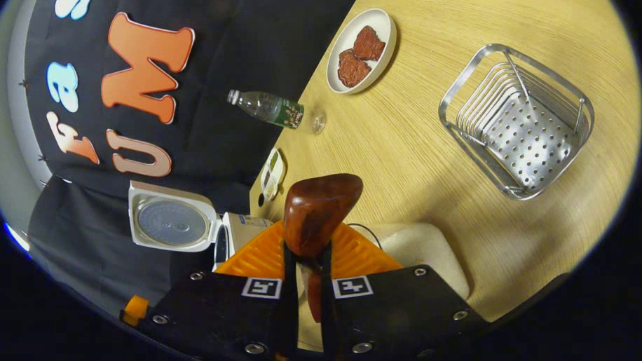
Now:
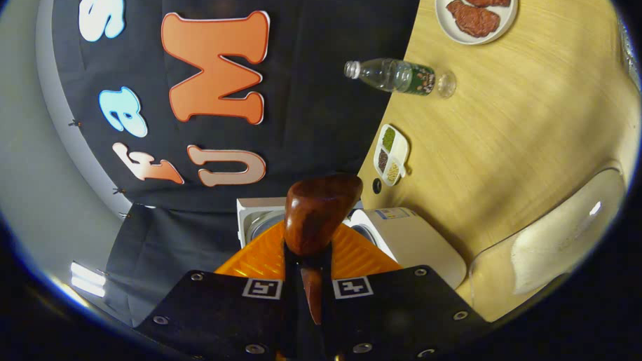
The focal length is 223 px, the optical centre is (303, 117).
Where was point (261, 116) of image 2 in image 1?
[171, 118]
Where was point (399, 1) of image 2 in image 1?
[311, 40]
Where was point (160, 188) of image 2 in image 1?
[77, 164]
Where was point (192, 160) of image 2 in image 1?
[108, 144]
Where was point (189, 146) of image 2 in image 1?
[108, 130]
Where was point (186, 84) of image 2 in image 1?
[117, 75]
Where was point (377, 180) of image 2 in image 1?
[261, 195]
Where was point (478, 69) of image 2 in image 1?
[341, 114]
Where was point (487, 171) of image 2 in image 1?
hidden
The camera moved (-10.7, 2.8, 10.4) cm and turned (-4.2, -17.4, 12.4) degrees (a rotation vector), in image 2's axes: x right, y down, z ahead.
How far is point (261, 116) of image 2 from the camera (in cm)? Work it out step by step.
In image 1: (171, 118)
Lens distortion: too large to triangulate
Depth: about 67.8 cm
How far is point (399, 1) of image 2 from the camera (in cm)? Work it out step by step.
In image 1: (311, 40)
Lens distortion: too large to triangulate
Depth: about 48.4 cm
